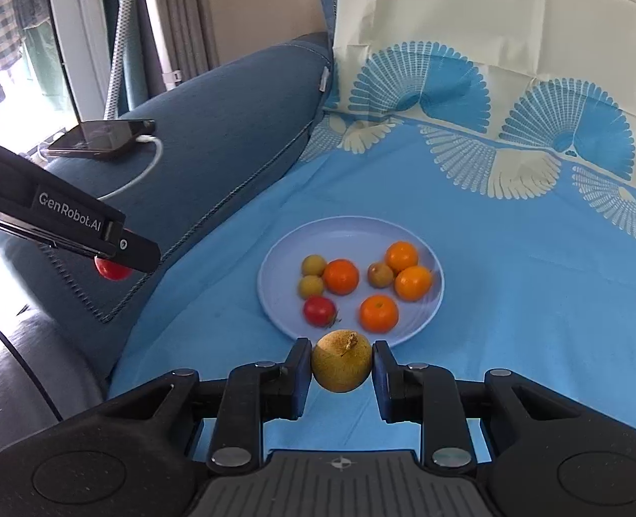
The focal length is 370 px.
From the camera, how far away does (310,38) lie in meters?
0.73

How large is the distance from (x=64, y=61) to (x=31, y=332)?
3.029 feet

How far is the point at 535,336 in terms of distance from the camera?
0.33 m

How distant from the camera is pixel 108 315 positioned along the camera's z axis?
1.096 ft

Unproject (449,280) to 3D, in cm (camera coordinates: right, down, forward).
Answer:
(14.7, 2.5, 40.2)

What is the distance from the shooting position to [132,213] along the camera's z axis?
13.86 inches

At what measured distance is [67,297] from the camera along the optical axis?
0.29 metres

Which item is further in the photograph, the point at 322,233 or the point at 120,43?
the point at 120,43

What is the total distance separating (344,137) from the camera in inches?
24.96

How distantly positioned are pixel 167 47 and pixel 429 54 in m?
0.59

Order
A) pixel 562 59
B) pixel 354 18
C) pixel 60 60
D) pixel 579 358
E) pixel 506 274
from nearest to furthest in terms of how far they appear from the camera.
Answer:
pixel 579 358 → pixel 506 274 → pixel 562 59 → pixel 354 18 → pixel 60 60

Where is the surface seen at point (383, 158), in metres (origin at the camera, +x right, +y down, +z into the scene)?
(0.099, -0.156, 0.559)

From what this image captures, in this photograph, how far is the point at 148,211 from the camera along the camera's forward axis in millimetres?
370

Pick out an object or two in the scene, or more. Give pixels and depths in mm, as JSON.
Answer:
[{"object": "tan-brown round fruit", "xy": [342, 361], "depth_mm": 123}]

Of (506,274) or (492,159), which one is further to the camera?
(492,159)

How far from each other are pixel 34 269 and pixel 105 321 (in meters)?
0.09

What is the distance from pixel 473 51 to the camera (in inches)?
20.91

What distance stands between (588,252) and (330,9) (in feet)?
2.13
